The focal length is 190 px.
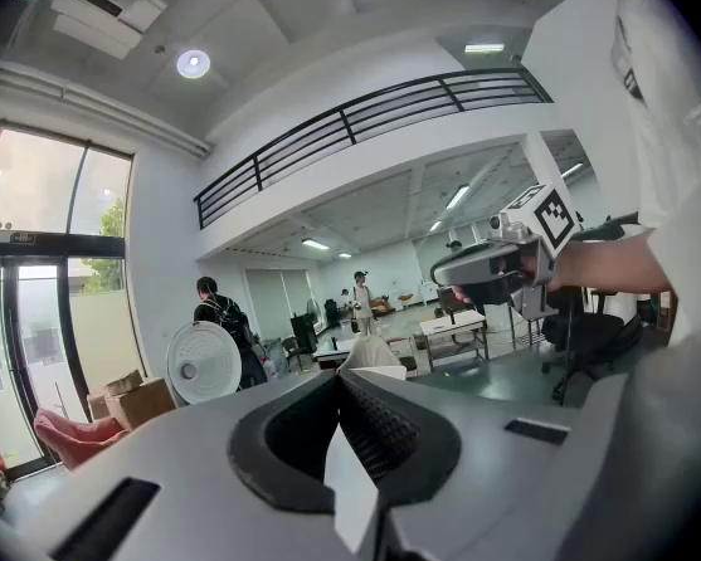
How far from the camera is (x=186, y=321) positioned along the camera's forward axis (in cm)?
240.5

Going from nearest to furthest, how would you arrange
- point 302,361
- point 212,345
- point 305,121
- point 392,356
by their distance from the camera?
point 212,345
point 392,356
point 305,121
point 302,361

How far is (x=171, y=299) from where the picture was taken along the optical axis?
224.0 centimetres

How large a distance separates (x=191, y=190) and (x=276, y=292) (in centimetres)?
326.1

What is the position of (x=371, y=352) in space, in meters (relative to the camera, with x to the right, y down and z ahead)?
(0.172, 0.570, 1.443)

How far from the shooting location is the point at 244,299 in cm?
377.7

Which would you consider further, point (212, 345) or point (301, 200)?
point (301, 200)

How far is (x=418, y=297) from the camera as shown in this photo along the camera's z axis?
18.215 ft

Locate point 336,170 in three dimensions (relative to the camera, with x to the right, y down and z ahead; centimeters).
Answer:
(-16.0, -139.1, 218.6)

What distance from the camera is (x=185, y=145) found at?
254.9 cm

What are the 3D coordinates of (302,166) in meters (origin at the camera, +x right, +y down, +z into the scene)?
(-0.695, -1.708, 2.521)

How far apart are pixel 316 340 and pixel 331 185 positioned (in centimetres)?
405.6

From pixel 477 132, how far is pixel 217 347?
3.130m

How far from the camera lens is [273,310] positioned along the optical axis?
473.3 cm

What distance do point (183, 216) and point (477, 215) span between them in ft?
24.413

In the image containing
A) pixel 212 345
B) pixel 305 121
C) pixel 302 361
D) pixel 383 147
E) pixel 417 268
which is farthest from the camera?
pixel 417 268

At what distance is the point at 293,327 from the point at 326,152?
4.143 metres

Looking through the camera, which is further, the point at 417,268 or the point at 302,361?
the point at 417,268

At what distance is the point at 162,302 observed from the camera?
2.088 m

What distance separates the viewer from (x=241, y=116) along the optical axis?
2698 millimetres

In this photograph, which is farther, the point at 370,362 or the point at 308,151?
the point at 308,151

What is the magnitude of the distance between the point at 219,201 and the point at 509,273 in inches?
160.20

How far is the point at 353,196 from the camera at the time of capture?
3.103 meters
